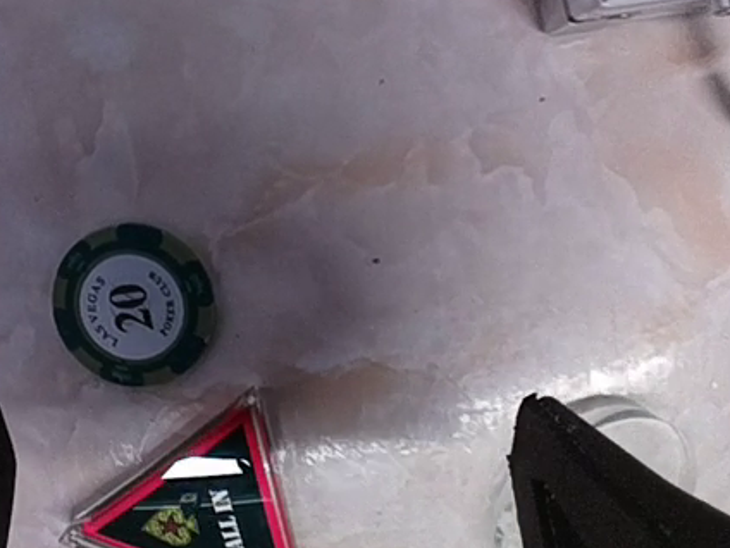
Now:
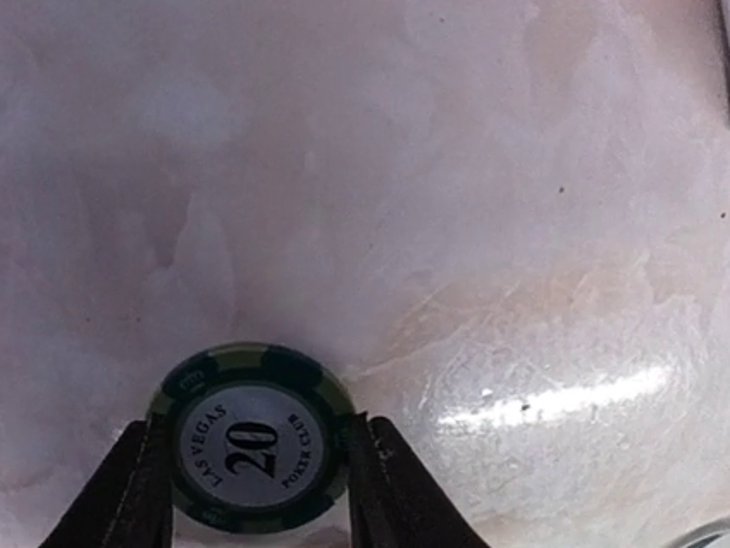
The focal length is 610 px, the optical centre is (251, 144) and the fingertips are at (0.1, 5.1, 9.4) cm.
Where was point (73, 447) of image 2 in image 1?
[26, 306]
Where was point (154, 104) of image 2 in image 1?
[79, 42]
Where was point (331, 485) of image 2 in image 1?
[197, 326]
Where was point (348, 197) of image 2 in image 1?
[214, 95]
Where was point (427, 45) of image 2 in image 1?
out of view
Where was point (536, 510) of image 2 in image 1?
[406, 361]
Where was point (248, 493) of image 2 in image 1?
[139, 347]
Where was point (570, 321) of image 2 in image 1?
[404, 187]
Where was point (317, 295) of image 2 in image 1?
[196, 169]
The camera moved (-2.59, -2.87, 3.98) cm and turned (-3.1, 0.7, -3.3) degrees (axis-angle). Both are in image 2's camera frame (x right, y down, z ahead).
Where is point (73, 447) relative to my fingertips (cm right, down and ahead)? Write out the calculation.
Same point in image 1: (26, 306)
Lens distortion: too large to triangulate
Estimated depth ≈ 10.4 cm
Right of the camera ≈ -3.4 cm
Down from the camera ≈ 5.8 cm
Offset = (right, down, depth) − fingertips = (-3.4, 5.8, 10.4) − (0.1, 5.1, 9.4) = (-3.5, 0.7, 1.0) cm
If I closed now, would that point be between the fingertips? maybe
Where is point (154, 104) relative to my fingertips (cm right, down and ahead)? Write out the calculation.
Same point in image 1: (79, 42)
Lens distortion: small
Corrected for the turn = (79, 42) rotated by (3.1, -0.7, 3.3) degrees = (76, -3)
Shift in y = -3 − 104 = -107 px
Pixels from centre = -3 − 144 = -147 px
Depth = (focal length × move down − pixels from centre × move ahead) ÷ shift = (610 × (-2.87) − (-147) × 3.98) ÷ (-107) = (-1750.7 − (-585.06)) ÷ (-107) = -1165.64 ÷ (-107) = 10.9 cm
Right of the camera = (x − centre x) × depth ÷ focal length = (154 − 251) × 10.9 ÷ 610 = -1.7 cm
Down from the camera = (y − centre y) × depth ÷ focal length = (104 − 144) × 10.9 ÷ 610 = -0.7 cm
Offset = (right, down, depth) − fingertips = (-1.7, -0.7, 10.9) − (0.1, 5.1, 9.4) = (-1.8, -5.8, 1.5) cm
If I closed now, would that point be between the fingertips? no
